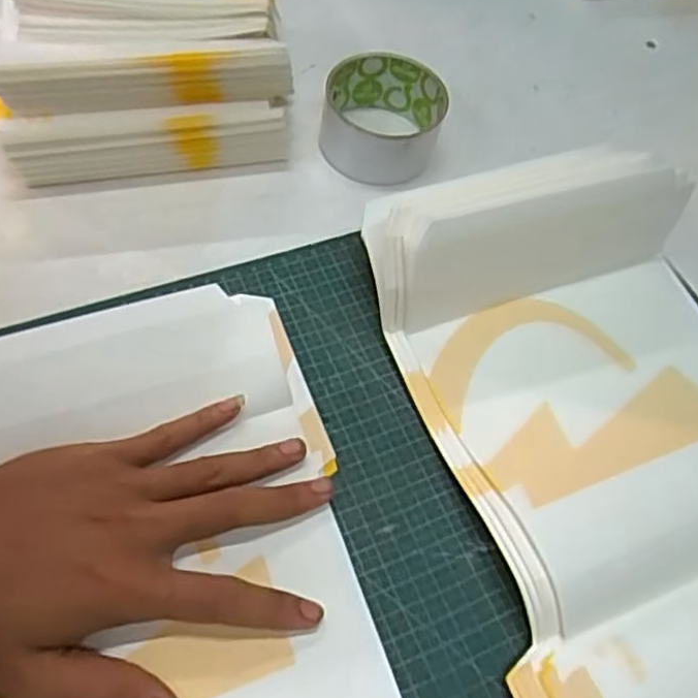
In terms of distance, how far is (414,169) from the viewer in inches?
17.77

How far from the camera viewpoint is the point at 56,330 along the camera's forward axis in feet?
1.128

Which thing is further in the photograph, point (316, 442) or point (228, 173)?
point (228, 173)

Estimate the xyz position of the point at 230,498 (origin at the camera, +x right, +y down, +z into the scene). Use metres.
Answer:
(-0.055, 0.068, 0.318)

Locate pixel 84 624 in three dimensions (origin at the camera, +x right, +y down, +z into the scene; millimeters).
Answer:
(-106, 108, 275)

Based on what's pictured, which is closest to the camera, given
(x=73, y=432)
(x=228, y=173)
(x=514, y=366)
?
(x=73, y=432)

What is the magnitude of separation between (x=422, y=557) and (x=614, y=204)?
215 mm

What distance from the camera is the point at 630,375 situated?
0.402 metres

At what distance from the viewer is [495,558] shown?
0.350m

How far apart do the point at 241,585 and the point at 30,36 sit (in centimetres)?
34.7

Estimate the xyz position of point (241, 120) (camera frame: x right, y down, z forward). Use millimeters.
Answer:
(-68, -145, 412)

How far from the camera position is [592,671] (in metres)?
0.314

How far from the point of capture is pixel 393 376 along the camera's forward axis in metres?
0.389

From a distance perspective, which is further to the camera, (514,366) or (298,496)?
(514,366)

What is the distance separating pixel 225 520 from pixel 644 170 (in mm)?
286

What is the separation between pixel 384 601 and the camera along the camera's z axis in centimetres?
33.2

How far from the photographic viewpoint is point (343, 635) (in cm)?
31.6

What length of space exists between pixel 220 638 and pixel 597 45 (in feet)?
1.804

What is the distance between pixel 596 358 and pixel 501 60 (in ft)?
0.988

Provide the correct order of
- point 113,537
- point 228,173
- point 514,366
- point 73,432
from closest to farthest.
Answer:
point 113,537 < point 73,432 < point 514,366 < point 228,173

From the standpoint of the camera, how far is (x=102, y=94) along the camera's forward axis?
1.256ft

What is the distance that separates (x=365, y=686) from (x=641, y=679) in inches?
4.66

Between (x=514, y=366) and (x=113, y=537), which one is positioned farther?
(x=514, y=366)
